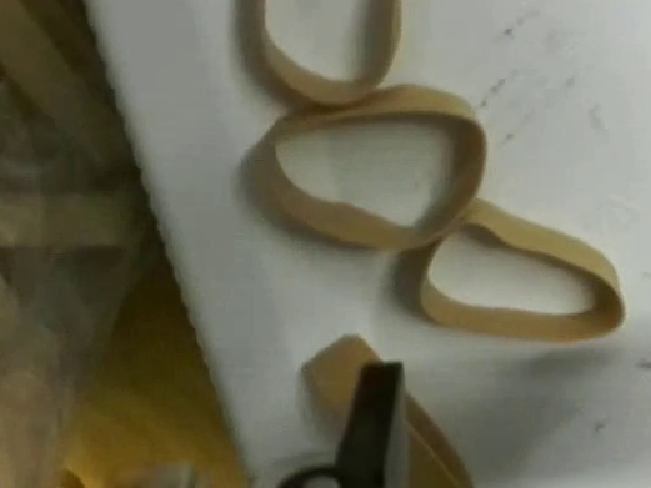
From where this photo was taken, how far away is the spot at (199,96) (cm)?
20.7 centimeters
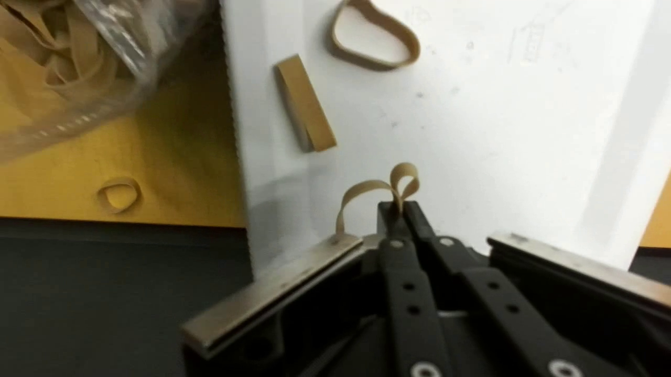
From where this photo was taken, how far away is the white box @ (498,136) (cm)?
23.8 centimeters
